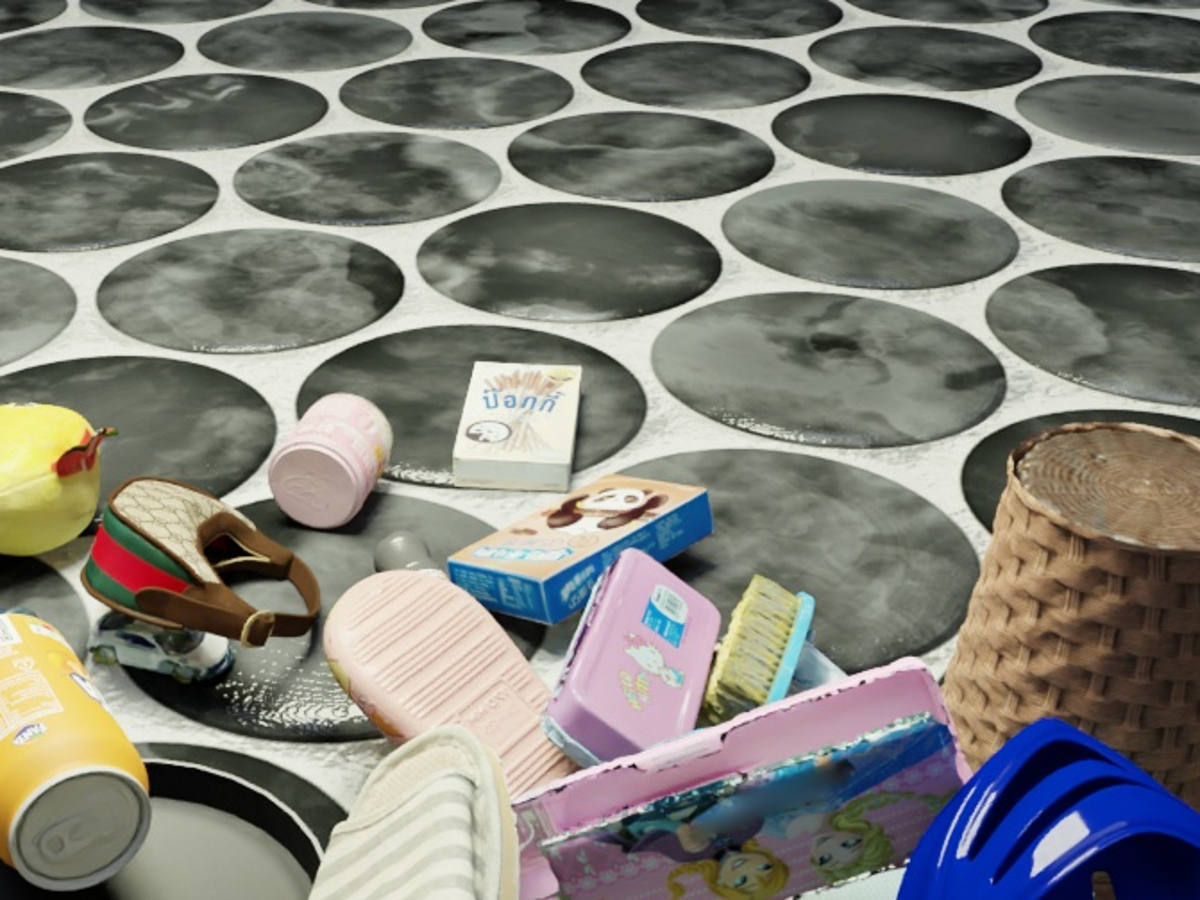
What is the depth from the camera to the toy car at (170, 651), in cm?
97.2
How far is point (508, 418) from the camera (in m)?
1.176
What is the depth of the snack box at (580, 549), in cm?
102.6
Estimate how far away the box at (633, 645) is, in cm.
88.4
